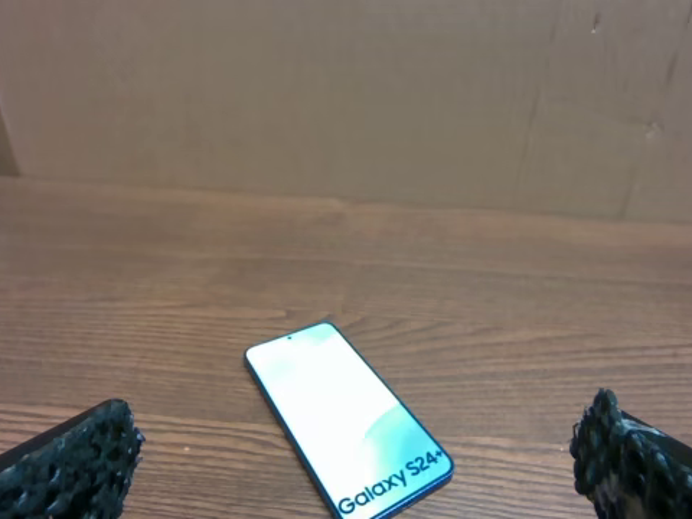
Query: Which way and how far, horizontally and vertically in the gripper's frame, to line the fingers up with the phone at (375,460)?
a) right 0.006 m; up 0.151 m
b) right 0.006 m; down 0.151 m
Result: b
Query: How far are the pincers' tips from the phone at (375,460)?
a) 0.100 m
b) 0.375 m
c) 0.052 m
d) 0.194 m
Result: d
